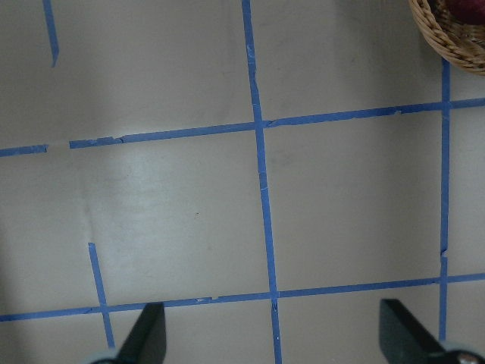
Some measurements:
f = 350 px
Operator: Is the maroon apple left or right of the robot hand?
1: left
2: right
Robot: 2
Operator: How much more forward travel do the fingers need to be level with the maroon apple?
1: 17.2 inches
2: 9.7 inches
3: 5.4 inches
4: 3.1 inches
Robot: 2
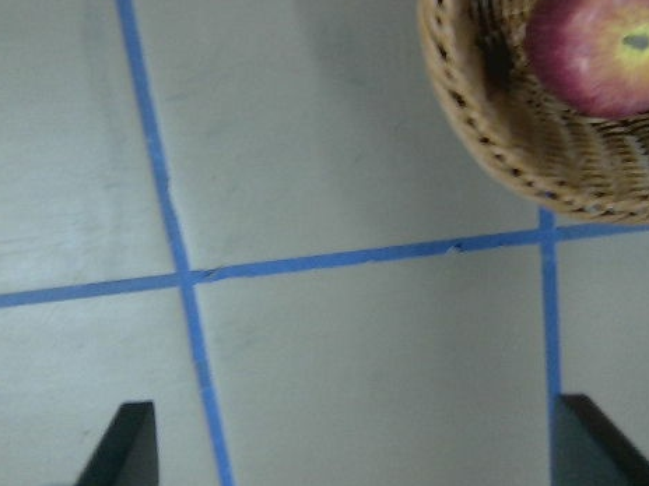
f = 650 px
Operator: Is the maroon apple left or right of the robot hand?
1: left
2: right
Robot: 2
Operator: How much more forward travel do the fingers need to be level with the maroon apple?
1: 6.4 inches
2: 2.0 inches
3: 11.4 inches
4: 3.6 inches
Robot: 1
